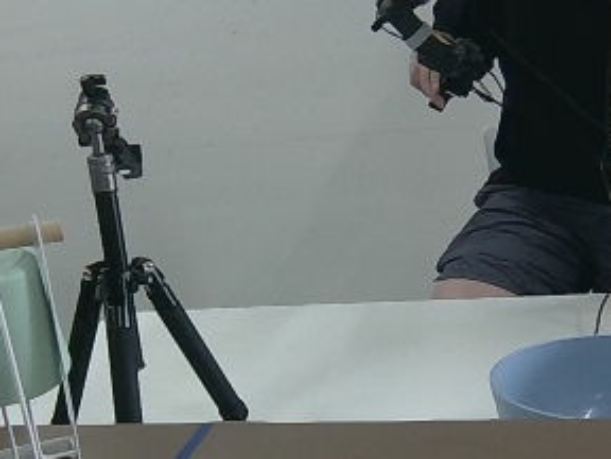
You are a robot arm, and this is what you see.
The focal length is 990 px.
Input: Which has the larger depth value, pixel [580, 447] or pixel [278, 358]?
Output: pixel [278, 358]
Input: camera to pixel [380, 313] distance pls
Output: 1.32 meters
Input: Camera distance of pixel [304, 35]?
Output: 2.51 meters
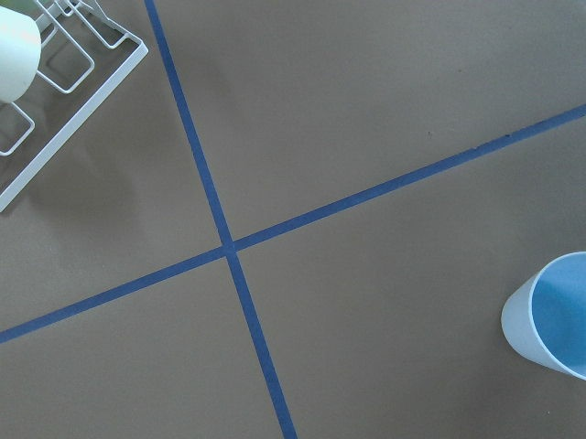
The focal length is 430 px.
Input: Which has the larger depth value, pixel [42, 355] or pixel [540, 404]?
Output: pixel [42, 355]
Input: camera to pixel [222, 359] distance pls
Output: 0.35 meters
Input: Camera distance of pixel [193, 369]?
Output: 0.35 meters
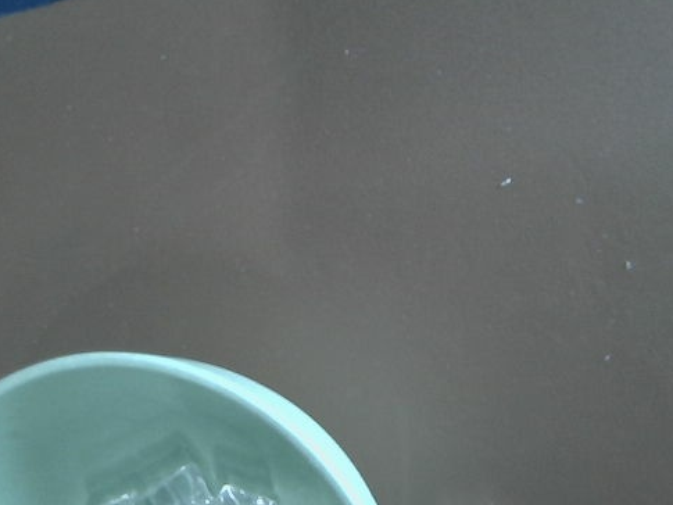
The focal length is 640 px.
Input: camera to pixel [4, 249] distance pls
Output: 0.22 meters
Input: Camera distance of pixel [160, 92]?
Output: 0.21 meters
